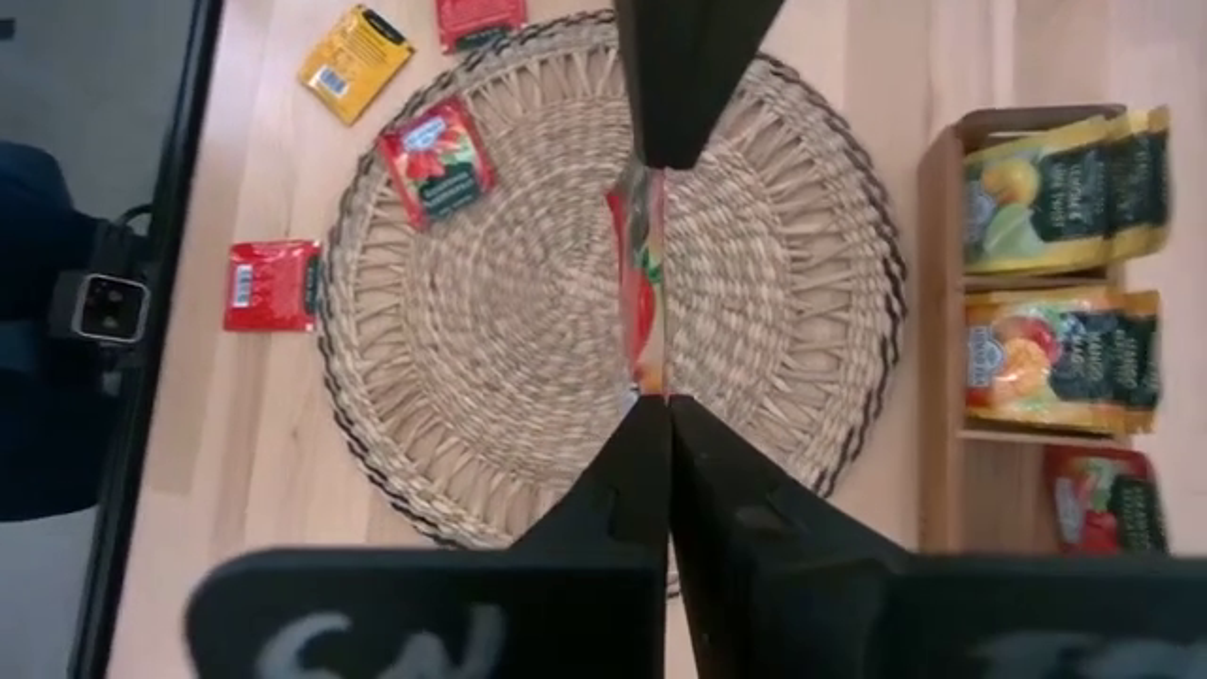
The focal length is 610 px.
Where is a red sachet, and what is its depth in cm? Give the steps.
Pixel: (274, 266)
Endpoints: (272, 242), (272, 329)
Size in the image = 329 - 242 = 87 px
True size ≈ 6.3 cm
Distance = focal length · true size / size in the image = 610 · 6.3 / 87 = 44.2 cm
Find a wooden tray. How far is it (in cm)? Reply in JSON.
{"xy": [987, 502], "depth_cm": 32.0}
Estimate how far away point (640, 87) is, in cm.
9.9
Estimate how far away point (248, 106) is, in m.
0.461
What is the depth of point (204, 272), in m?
0.449
